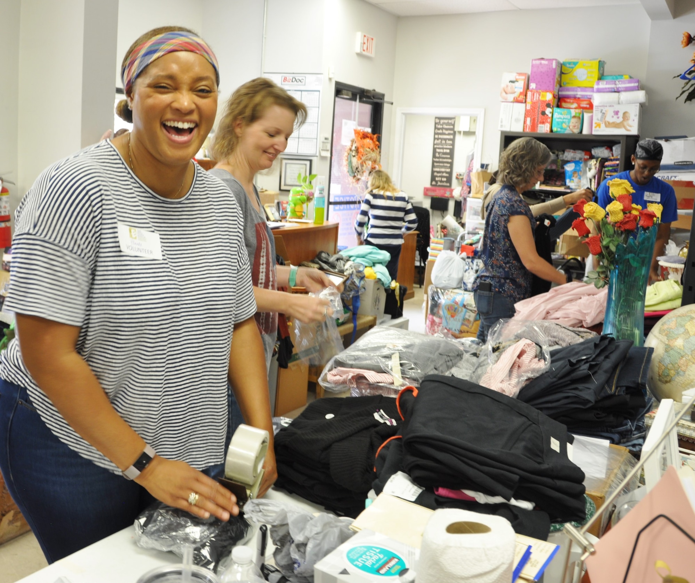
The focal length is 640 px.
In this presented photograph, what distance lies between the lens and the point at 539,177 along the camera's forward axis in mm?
3162

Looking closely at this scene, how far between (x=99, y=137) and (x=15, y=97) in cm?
52

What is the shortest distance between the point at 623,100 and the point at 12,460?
6.57m

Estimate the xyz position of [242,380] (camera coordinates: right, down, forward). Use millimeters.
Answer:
(-224, 190, 1356)

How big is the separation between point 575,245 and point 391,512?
6.10 m

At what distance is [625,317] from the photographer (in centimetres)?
216

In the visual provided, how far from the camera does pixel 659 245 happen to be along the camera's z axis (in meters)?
3.56

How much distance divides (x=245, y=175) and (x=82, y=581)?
1.28m

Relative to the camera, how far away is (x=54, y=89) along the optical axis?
3.07 meters

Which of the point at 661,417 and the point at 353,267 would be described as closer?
the point at 661,417

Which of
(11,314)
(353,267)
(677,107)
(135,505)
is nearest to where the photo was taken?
(135,505)

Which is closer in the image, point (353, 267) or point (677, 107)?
point (353, 267)

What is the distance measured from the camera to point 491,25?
774 cm

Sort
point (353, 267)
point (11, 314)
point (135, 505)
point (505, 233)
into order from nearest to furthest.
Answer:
point (135, 505) < point (11, 314) < point (505, 233) < point (353, 267)

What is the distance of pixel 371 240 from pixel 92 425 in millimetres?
5557

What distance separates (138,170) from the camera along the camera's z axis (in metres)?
1.15

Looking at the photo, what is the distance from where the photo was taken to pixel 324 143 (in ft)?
23.4

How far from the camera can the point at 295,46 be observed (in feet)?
23.0

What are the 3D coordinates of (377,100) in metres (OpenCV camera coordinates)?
(0.39, -2.44, 8.16)

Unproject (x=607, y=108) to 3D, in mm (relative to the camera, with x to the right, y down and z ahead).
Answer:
(2659, -1868, 6504)

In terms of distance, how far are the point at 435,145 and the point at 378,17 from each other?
1800 mm

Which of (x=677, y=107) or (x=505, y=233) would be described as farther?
(x=677, y=107)

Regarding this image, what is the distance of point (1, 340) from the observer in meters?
2.54
